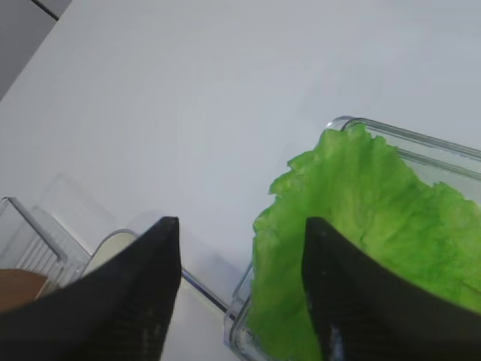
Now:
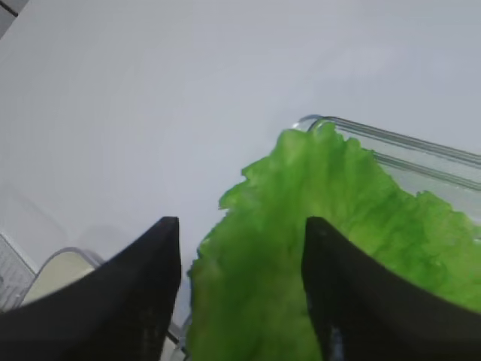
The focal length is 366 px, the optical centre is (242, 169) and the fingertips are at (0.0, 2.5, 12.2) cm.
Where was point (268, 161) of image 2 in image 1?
[313, 155]
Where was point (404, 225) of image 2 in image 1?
[422, 210]
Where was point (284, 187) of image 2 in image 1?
[323, 176]
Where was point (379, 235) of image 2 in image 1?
[400, 218]
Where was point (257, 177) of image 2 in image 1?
[304, 167]
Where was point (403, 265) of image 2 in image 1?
[418, 244]
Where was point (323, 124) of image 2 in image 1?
[355, 124]
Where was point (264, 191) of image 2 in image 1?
[309, 178]
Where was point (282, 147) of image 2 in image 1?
[323, 144]
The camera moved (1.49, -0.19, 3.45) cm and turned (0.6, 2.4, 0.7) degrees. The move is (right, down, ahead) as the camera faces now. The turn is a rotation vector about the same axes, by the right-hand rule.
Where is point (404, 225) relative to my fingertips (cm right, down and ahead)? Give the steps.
Same point in image 1: (422, 210)
Lens distortion: small
With the camera's turn undone = (422, 210) rotated by (-0.6, -2.4, -0.7) degrees = (404, 211)
Disparity in y = 211 - 225 = -14 px
Pixels from centre = 211 - 169 = 42 px
Depth = (focal length × move down - pixels from centre × move ahead) / disparity = (366 × (-0.19) - 42 × 3.45) / (-14) = (-69.54 - 144.9) / (-14) = -214.44 / (-14) = 15.3 cm
Right of the camera = (x - centre x) × depth / focal length = (404 - 242) × 15.3 / 366 = 6.8 cm
Down from the camera = (y - centre y) × depth / focal length = (225 - 169) × 15.3 / 366 = 2.3 cm
Offset = (right, down, depth) - fingertips = (6.8, 2.3, 15.3) - (0.0, 2.5, 12.2) = (6.8, -0.2, 3.1) cm
Would closing now pinch that exact spot? no
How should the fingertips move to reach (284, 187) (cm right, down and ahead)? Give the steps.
Same point in image 1: (323, 176)
Lens distortion: small
With the camera's turn undone = (323, 176) rotated by (-0.6, -2.4, -0.7) degrees = (307, 179)
Disparity in x = 307 - 284 = 23 px
Pixels from centre = 307 - 242 = 65 px
Depth = (focal length × move right - pixels from centre × move ahead) / disparity = (366 × 1.49 - 65 × 3.45) / 23 = (545.34 - 224.25) / 23 = 321.09 / 23 = 14.0 cm
Right of the camera = (x - centre x) × depth / focal length = (284 - 242) × 14.0 / 366 = 1.6 cm
Down from the camera = (y - centre y) × depth / focal length = (187 - 169) × 14.0 / 366 = 0.7 cm
Offset = (right, down, depth) - fingertips = (1.6, 0.7, 14.0) - (0.0, 2.5, 12.2) = (1.6, -1.8, 1.8) cm
Would closing now pinch that exact spot? no
